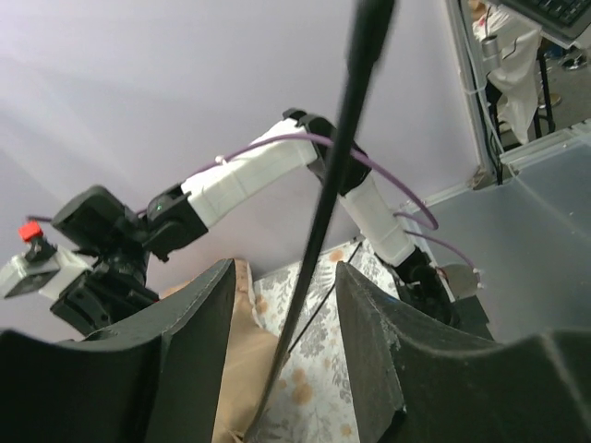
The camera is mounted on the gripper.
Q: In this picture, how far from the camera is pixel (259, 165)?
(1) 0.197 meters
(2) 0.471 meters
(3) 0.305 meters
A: 2
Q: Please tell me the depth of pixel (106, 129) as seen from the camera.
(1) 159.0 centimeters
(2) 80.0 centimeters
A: 2
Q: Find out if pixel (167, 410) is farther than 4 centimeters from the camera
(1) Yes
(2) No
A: 1
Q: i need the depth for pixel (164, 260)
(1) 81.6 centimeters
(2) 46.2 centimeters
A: 2
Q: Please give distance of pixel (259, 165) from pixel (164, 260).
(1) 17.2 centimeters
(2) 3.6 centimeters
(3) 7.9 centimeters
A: 1
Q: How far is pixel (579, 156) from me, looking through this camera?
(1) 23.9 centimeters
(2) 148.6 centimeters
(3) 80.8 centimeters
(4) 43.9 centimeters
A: 3
